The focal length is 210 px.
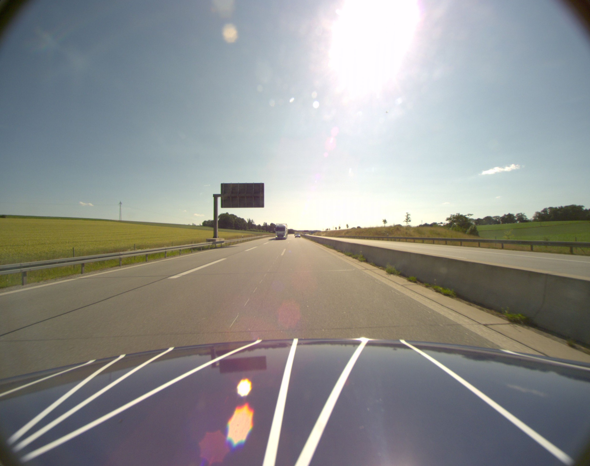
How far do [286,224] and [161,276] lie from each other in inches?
1707

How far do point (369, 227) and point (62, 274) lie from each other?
65.9m

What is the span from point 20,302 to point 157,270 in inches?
180

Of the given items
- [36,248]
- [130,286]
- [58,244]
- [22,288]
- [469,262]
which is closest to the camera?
[130,286]

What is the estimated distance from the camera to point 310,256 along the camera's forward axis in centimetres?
1413

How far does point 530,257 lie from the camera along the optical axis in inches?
476

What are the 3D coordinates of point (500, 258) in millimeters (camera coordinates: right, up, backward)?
(11861, -1357, -12027)

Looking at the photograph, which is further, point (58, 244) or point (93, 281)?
point (58, 244)

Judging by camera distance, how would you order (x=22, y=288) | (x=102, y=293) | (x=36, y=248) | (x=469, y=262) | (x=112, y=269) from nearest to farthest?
(x=102, y=293) → (x=22, y=288) → (x=469, y=262) → (x=112, y=269) → (x=36, y=248)

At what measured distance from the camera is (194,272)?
376 inches

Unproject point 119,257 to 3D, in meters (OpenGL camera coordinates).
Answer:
(-9.55, -1.21, -11.23)

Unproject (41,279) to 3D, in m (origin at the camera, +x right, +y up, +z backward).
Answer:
(-11.57, -2.00, -9.41)

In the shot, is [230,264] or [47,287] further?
[230,264]

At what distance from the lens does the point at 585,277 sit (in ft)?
23.4

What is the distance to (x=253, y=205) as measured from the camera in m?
33.5

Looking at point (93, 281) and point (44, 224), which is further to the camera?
point (44, 224)

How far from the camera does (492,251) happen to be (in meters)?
15.4

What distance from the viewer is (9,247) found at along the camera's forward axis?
76.3 feet

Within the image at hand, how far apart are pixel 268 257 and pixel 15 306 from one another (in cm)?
1070

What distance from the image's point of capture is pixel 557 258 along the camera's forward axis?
1151 cm

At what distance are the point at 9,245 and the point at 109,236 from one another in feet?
85.0

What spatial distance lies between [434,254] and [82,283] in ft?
63.3

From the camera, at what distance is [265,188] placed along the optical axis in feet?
110
